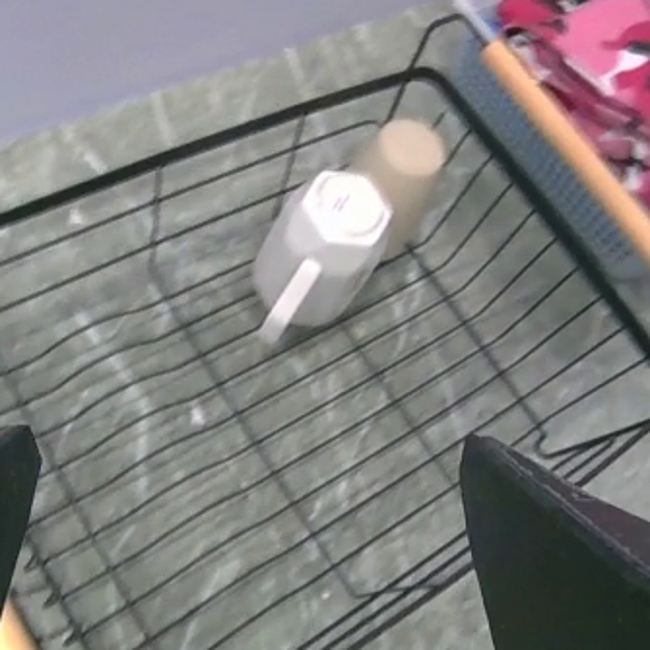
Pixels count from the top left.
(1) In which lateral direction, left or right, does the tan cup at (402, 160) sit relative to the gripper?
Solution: right
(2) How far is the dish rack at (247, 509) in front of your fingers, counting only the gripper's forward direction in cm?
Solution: 18.9 cm
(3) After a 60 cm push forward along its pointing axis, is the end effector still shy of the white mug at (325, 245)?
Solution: no
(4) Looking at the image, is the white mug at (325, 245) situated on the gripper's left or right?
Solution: right
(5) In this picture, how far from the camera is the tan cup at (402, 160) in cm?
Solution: 55.4 cm
